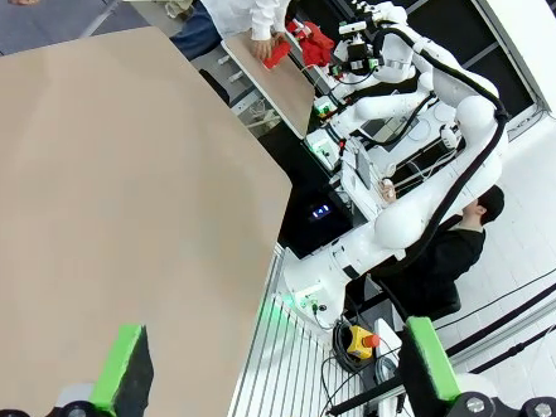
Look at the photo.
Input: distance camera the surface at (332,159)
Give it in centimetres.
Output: 229.2 centimetres
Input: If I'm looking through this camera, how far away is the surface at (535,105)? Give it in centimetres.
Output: 370.5 centimetres
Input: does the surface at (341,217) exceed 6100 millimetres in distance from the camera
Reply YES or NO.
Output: NO
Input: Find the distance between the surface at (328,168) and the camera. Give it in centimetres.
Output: 220.4 centimetres
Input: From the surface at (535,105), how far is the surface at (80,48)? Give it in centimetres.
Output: 407.7 centimetres
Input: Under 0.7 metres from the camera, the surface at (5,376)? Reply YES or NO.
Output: YES
